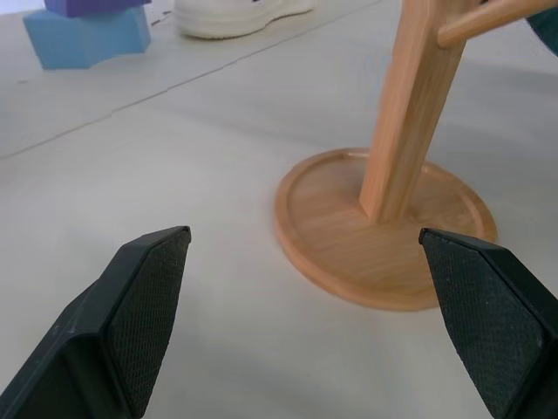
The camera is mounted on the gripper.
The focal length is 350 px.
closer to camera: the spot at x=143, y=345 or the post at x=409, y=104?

The spot at x=143, y=345, by the look of it.

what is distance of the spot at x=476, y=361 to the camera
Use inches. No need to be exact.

Depth: 3 in.

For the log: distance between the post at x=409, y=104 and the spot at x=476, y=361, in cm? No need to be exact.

The distance is about 11 cm.

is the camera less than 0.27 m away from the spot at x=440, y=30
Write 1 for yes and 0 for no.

1

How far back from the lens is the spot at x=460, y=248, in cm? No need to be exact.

Close to 8 cm.

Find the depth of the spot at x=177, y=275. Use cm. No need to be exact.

I'd estimate 9 cm.

